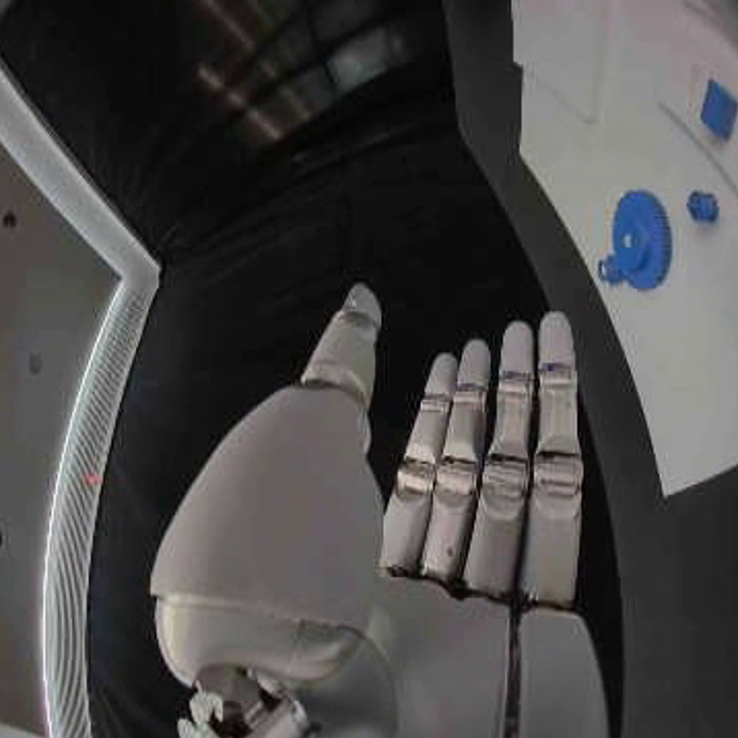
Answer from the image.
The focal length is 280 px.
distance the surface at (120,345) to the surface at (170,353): 489 millimeters
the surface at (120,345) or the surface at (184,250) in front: The surface at (120,345)
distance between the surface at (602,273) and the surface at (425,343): 560 millimeters
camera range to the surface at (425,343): 758 millimeters
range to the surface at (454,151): 1015 millimeters
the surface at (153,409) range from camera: 1082 millimeters
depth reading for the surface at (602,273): 200 millimeters
